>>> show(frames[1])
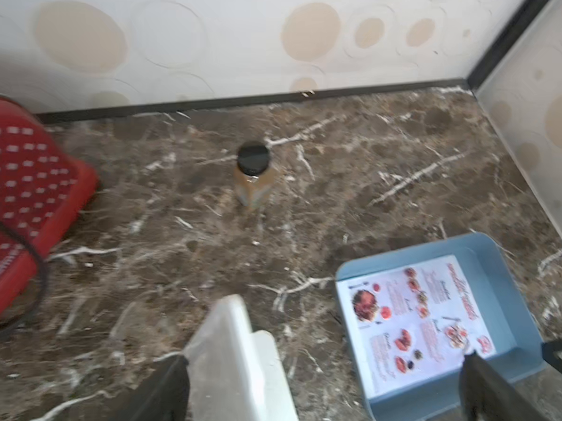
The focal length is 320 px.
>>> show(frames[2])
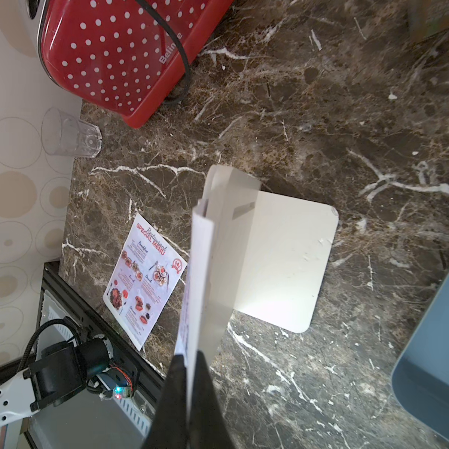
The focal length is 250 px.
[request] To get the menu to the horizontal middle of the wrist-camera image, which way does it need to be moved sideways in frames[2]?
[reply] Right
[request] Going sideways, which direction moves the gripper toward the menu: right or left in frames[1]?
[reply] Right
